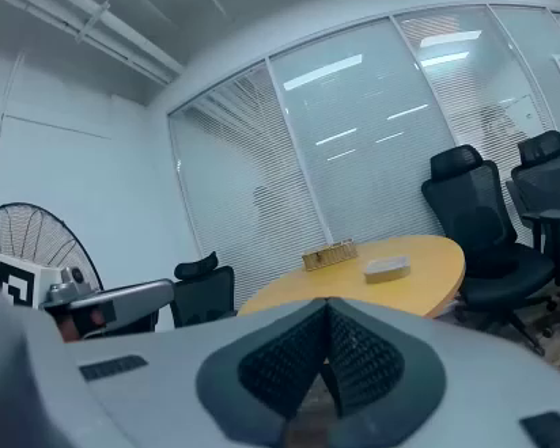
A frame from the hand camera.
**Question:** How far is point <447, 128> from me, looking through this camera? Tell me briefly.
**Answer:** 1.05 metres or so.

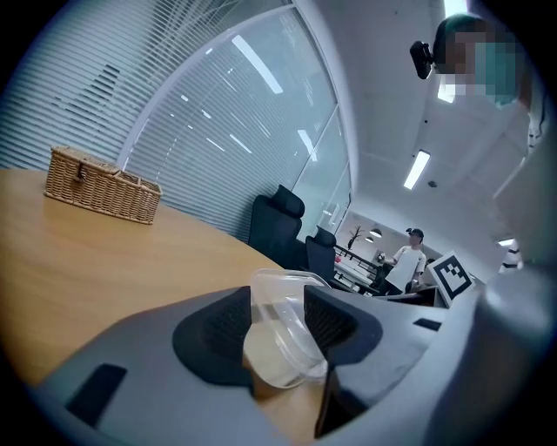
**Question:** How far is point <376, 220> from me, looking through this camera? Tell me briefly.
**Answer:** 3.62 metres or so.

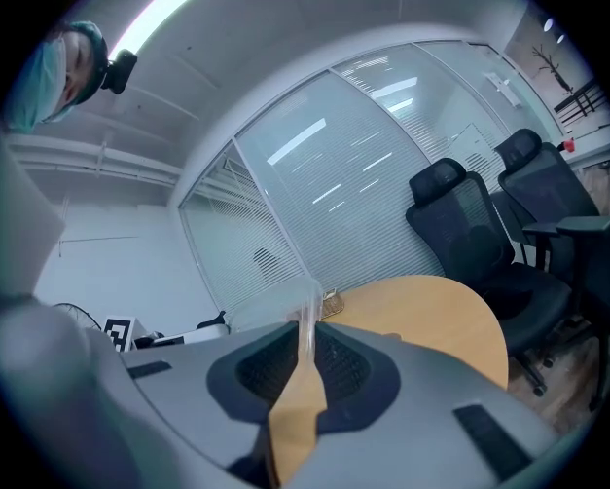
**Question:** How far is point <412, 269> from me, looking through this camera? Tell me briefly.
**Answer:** 0.81 metres or so.

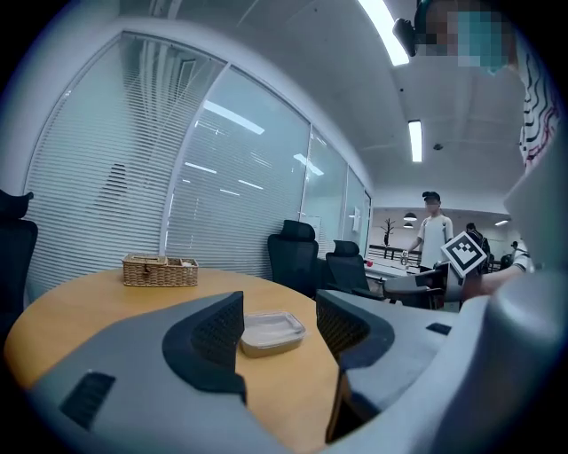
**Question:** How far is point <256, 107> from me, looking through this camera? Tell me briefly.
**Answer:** 0.92 metres or so.

